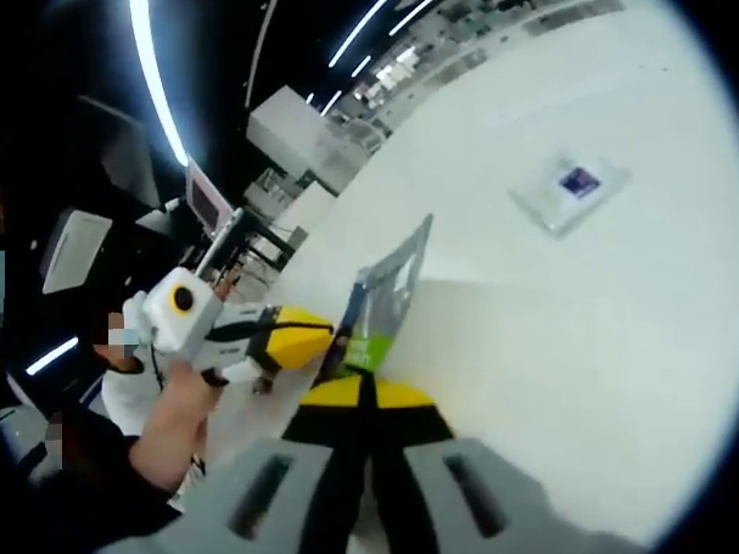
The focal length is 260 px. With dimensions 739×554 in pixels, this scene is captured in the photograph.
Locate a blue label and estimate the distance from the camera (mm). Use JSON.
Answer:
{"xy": [570, 186], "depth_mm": 109}

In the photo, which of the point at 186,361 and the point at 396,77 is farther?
the point at 396,77

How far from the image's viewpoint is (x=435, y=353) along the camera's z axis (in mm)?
126

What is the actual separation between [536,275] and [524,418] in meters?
0.066

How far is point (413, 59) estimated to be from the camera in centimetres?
327.2

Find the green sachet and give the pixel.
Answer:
(367, 351)

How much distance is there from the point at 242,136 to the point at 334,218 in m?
5.387

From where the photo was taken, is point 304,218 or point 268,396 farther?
point 304,218

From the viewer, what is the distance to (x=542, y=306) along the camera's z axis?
9.4 centimetres

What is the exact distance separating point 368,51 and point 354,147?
2337 mm

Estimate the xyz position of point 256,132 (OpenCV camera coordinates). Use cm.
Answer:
(-216.2, -275.6, 397.1)

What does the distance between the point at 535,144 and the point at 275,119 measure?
4897mm

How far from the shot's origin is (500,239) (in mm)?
137

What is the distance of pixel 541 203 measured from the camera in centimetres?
12.3

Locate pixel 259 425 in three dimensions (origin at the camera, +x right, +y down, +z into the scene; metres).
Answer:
(-0.110, 0.152, 0.210)

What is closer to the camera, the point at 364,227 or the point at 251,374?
the point at 251,374

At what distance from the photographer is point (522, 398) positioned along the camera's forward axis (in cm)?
7.7

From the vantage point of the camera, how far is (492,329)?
109 mm

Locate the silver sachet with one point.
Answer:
(397, 278)

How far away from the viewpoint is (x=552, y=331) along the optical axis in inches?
3.28
